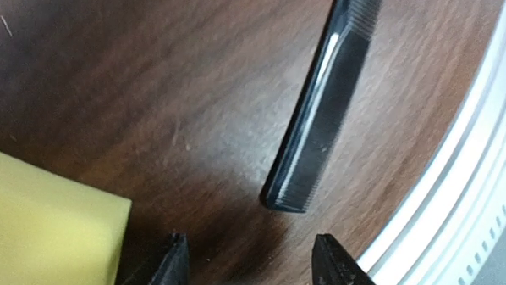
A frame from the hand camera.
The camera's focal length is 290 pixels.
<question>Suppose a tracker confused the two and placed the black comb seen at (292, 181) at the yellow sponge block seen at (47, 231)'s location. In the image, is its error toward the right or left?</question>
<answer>Left</answer>
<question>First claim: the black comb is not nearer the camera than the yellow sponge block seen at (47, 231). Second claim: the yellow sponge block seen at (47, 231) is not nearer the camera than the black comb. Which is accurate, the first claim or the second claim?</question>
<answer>The first claim</answer>
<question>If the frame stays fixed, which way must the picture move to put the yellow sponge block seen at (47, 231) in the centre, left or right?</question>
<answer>Right</answer>
